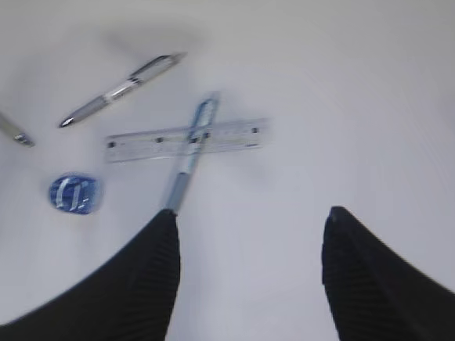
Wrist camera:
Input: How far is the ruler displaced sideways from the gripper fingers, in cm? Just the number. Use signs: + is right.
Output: -0.7
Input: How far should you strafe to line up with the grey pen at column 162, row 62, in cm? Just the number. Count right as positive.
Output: -8.6
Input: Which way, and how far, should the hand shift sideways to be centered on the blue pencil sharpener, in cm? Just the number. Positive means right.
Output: -16.4
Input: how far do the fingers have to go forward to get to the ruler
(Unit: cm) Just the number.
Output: 26.6
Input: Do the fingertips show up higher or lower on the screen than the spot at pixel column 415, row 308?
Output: higher
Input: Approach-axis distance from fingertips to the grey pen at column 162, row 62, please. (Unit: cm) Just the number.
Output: 30.9
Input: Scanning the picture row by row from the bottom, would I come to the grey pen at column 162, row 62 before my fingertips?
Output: no
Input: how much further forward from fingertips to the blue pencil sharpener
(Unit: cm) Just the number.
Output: 22.2
